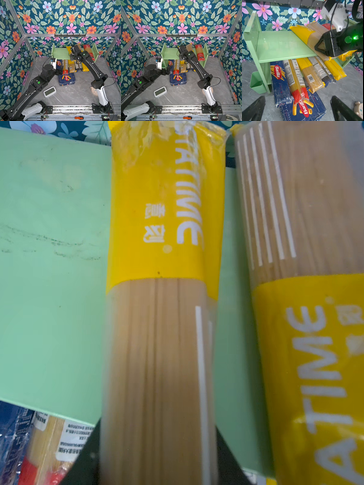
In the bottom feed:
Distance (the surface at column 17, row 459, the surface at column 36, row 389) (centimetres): 16.9
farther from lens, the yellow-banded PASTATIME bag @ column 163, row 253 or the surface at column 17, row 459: surface at column 17, row 459
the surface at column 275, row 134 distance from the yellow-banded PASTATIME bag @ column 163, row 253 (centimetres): 13.2
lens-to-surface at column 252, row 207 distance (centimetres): 14.5
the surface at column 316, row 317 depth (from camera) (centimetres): 11.0
